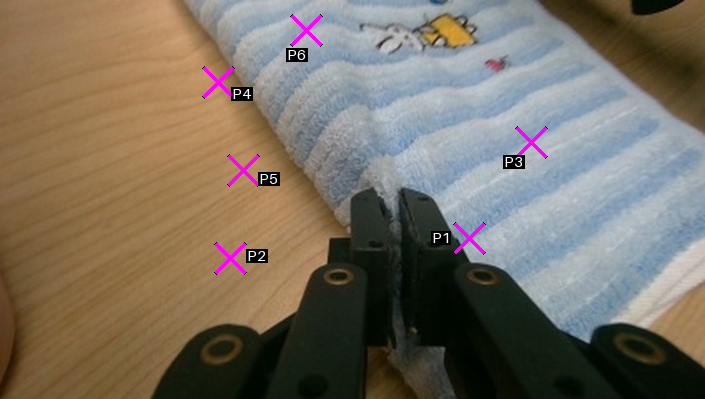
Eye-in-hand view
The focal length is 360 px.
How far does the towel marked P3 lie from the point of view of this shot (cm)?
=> 12.9 centimetres
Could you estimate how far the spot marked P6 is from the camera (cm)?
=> 12.9 centimetres
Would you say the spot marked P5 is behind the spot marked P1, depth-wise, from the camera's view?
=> Yes
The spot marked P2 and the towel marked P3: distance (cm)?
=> 11.0 centimetres
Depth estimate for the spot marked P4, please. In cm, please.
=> 15.0 centimetres
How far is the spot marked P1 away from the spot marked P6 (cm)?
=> 9.2 centimetres
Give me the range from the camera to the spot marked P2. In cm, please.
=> 11.1 centimetres
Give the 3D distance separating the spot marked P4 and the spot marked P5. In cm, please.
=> 4.7 centimetres
